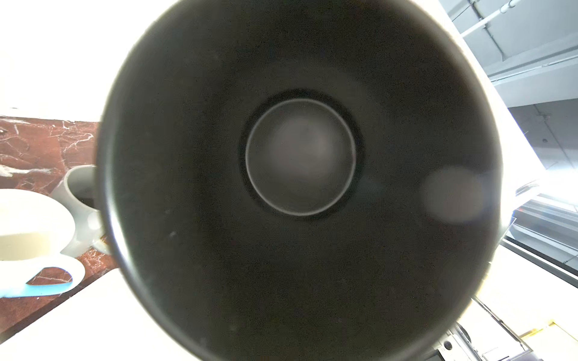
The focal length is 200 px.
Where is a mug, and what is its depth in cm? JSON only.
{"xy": [87, 235], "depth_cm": 27.9}
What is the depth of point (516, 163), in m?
0.713
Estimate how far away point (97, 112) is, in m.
0.531
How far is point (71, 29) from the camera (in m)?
0.365
